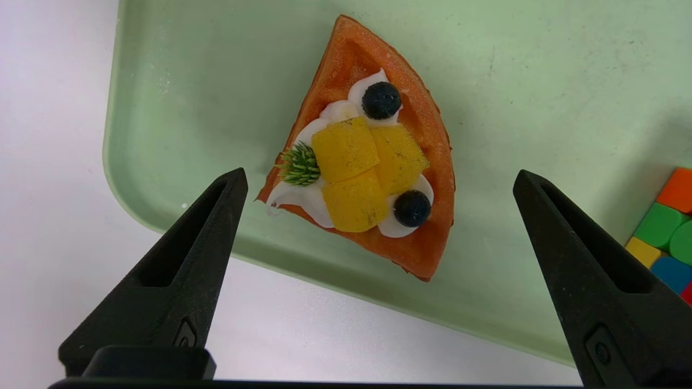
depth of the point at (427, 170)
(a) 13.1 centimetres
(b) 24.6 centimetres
(a)
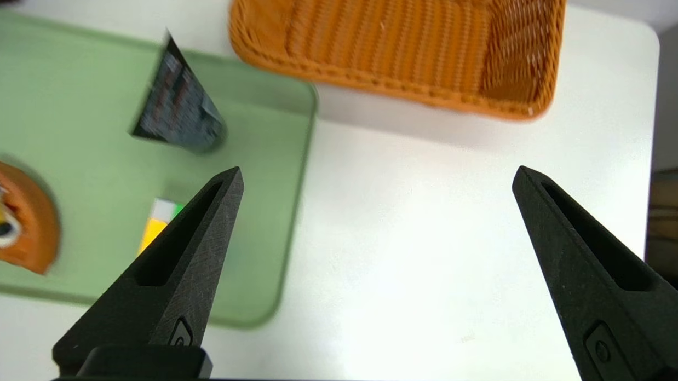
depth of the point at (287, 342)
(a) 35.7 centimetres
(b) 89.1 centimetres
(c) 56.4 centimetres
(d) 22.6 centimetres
(a)
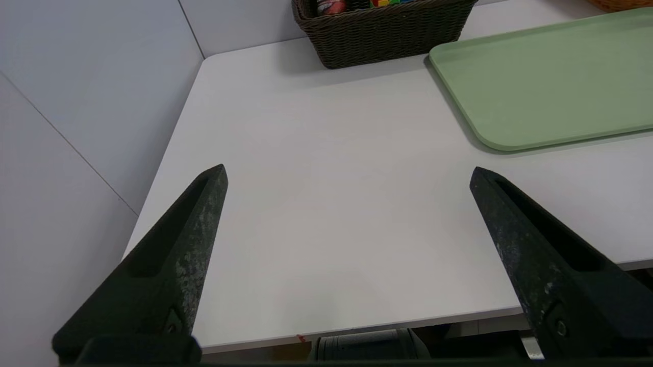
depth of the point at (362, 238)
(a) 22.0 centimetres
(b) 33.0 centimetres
(b)
